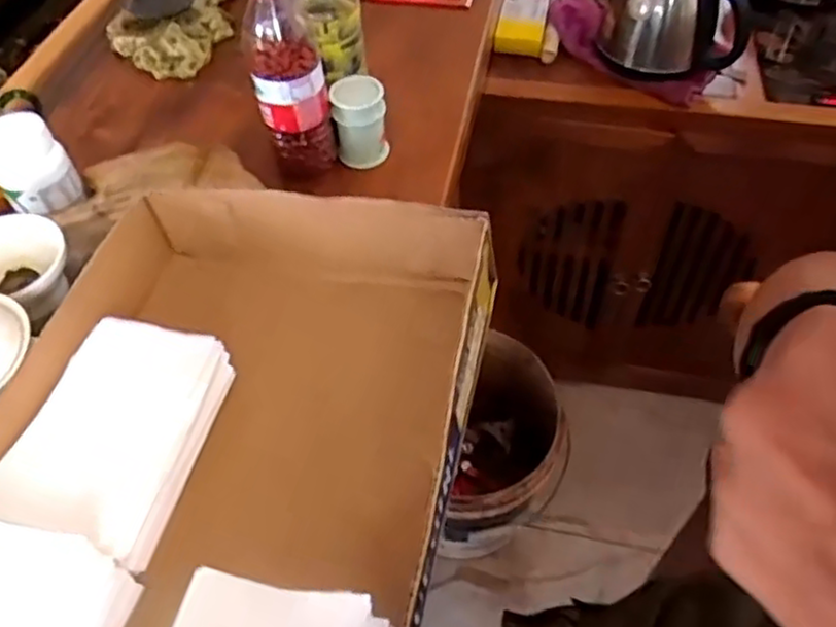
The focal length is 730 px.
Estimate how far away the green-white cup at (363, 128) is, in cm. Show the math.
Opposite edges: (354, 75), (367, 169)
Real span ~ 9.5 cm
Span in pixels = sqrt((367 - 354)**2 + (169 - 75)**2) = 95 px
Depth = focal length * real span / span in pixels = 730 * 9.5 / 95 = 73.0 cm
